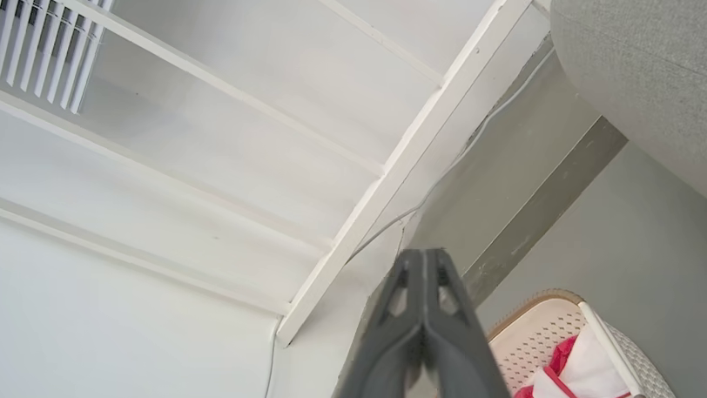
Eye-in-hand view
[request] What is the distance between the camera and the spot at pixel (241, 164)? Answer in a sentence.
[reply] From the lens, the spot at pixel (241, 164) is about 98.9 cm away.
[request] Depth to the spot at pixel (687, 318), please. Answer in a sentence.
[reply] The spot at pixel (687, 318) sits 43.3 cm from the camera.
[request] Would the spot at pixel (418, 192) be farther from the viewpoint than the spot at pixel (683, 82)?
[reply] Yes.
[request] Report the point-to-point distance between the spot at pixel (687, 318) and the spot at pixel (238, 266). Answer in a sentence.
[reply] The actual distance between the spot at pixel (687, 318) and the spot at pixel (238, 266) is close to 84.8 cm.
[request] I want to know how far the spot at pixel (238, 266) is from the camera. Answer in a sentence.
[reply] Seen from the camera, the spot at pixel (238, 266) lies at a depth of 99.1 cm.
[request] From the camera, how far is the spot at pixel (470, 2)? Answer in a sentence.
[reply] The distance from the camera to the spot at pixel (470, 2) is 86.8 cm.
[request] What's the distance to the spot at pixel (48, 165) from the camera position? Answer in a sentence.
[reply] From the viewpoint of this photo, the spot at pixel (48, 165) is 88.0 cm away.
